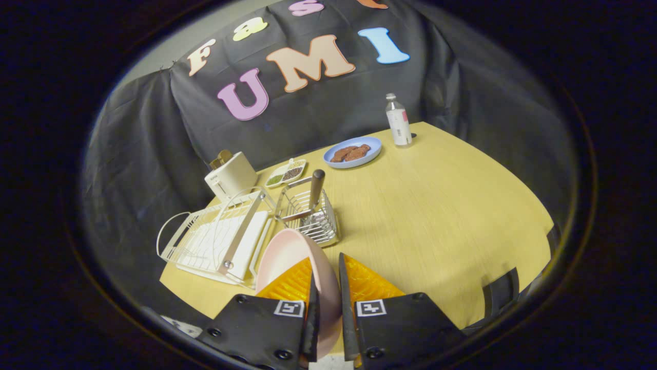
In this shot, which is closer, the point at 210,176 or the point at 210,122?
the point at 210,176

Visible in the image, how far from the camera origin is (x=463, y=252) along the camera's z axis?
15.9 cm

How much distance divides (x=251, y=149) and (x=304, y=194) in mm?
675

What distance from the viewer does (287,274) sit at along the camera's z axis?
108mm

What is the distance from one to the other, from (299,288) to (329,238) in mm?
167

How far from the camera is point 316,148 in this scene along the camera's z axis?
2.812 feet

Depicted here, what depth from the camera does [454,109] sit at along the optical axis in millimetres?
554

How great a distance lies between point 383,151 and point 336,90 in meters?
0.44

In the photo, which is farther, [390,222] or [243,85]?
[243,85]

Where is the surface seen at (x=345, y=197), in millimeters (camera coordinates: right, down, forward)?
(26, 13, 363)

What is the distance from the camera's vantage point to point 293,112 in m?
0.74

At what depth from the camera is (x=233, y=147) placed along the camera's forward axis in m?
0.86

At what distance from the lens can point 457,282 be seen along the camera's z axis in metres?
0.13

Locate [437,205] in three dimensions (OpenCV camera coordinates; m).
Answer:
(0.179, 0.027, 0.249)

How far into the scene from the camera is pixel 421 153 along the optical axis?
41.5 cm

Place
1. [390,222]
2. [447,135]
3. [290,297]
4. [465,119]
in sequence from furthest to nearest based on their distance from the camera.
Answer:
[465,119] → [447,135] → [390,222] → [290,297]

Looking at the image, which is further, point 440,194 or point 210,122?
point 210,122

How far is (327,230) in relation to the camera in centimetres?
26.8

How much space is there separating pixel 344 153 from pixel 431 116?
1.661ft

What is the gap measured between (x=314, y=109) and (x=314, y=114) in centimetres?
3.1

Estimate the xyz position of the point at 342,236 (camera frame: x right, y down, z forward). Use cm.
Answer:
(1.5, 8.4, 26.9)

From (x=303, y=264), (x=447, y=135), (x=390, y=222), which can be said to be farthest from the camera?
(x=447, y=135)

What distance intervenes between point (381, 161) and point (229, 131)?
0.88m
